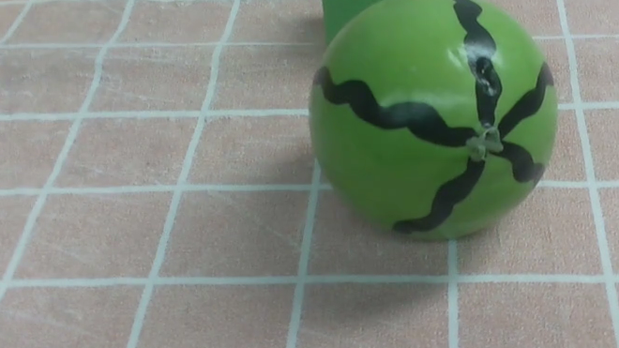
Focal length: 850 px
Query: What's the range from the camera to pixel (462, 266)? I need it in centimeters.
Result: 26.9 centimeters
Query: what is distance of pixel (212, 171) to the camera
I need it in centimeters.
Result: 31.4 centimeters
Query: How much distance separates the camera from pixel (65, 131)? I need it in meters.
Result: 0.340 meters
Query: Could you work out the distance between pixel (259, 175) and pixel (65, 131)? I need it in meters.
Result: 0.084 meters
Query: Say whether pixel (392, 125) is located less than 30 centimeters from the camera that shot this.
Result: yes
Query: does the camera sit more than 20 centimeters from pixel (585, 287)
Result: yes
